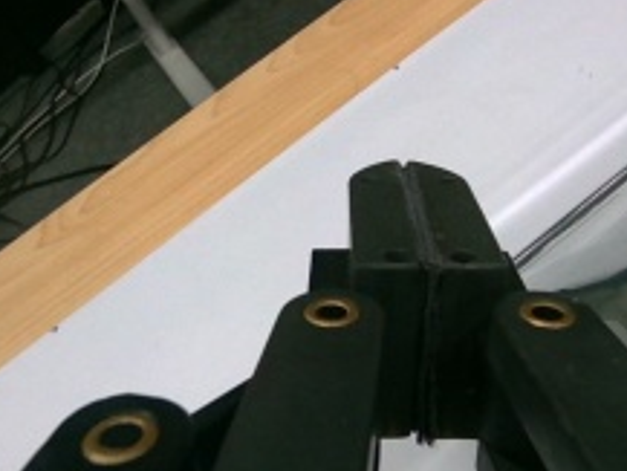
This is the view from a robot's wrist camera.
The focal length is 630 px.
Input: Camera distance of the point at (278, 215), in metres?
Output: 0.278 m
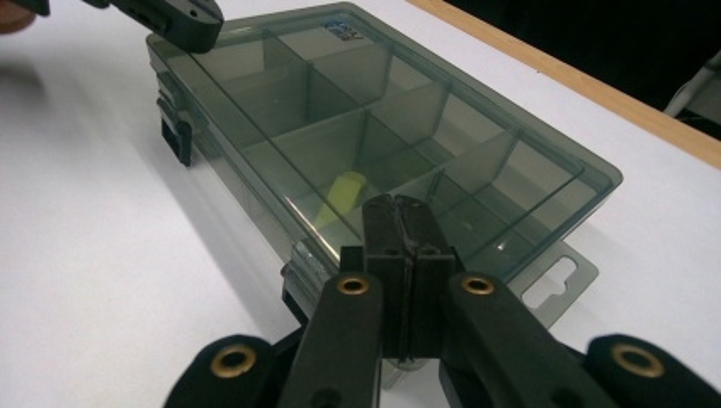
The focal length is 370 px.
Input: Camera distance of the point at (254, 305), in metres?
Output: 0.146 m
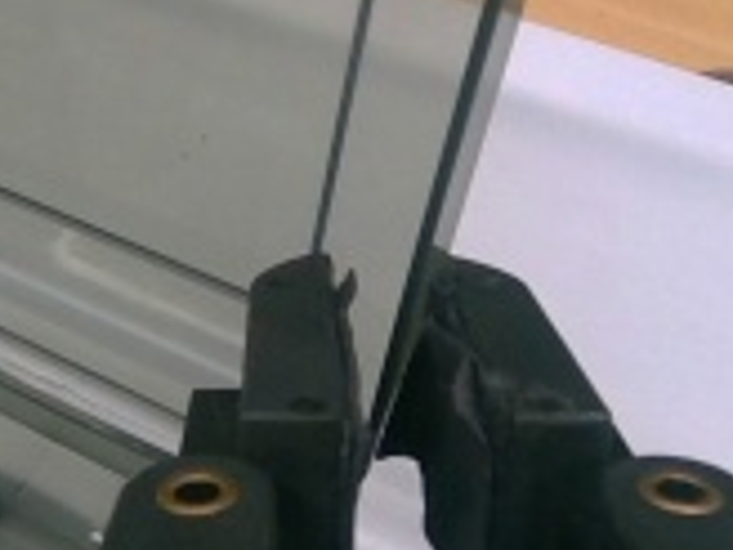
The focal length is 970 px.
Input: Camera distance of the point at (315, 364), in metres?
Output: 0.083 m
